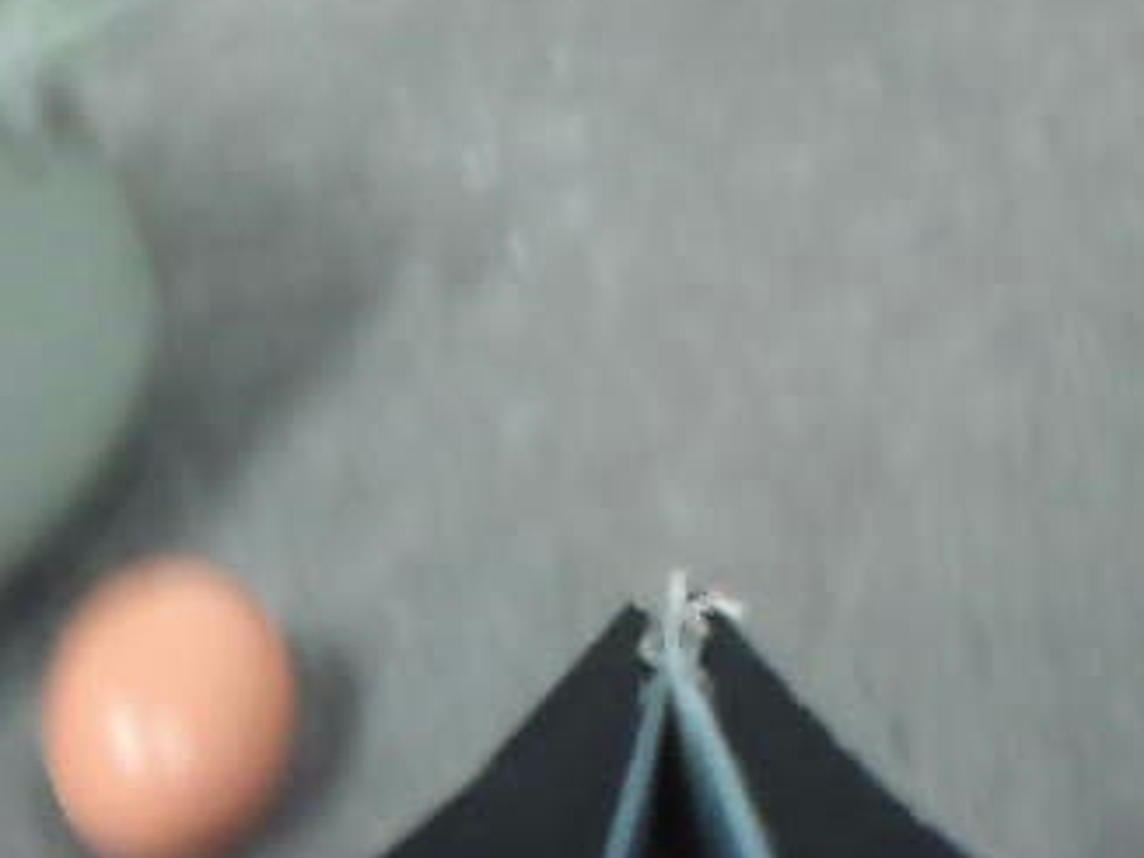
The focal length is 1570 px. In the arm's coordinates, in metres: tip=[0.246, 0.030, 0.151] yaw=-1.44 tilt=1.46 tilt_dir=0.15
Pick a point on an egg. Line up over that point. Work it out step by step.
Egg: pixel (173, 698)
Going straight down, the gripper lands: below the picture
Gap right in the picture ≈ -0.103 m
Gap up in the picture ≈ 0.114 m
Picture right, in the arm's axes = (cos(yaw), sin(yaw)) = (cos(-1.44), sin(-1.44)) = (0.130, -0.991)
Picture up, in the arm's axes = (-sin(yaw), cos(yaw)) = (0.991, 0.130)
Move = gap right × picture right + gap up × picture up = -0.103 × (0.130, -0.991) + 0.114 × (0.991, 0.130) = (0.100, 0.117) m
Target = tip + move = (0.246, 0.030) + (0.100, 0.117) = (0.346, 0.147) m
Length of the move = √(0.100² + 0.117²) = 0.154 m
Lined up already (within 0.02 m)? 0.154 ≥ 0.02, so no
